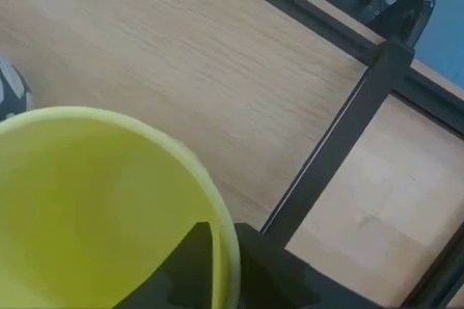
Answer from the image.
**Find the left/right offset of the yellow-green mug at (65,228) relative to the tips of the gripper. Tell me briefly.**
Just about 6.0 cm to the left.

**How much approach distance remains between the fingertips and the yellow-green mug at (65,228)? Tell me briefly.**
Looks like 2.3 cm.

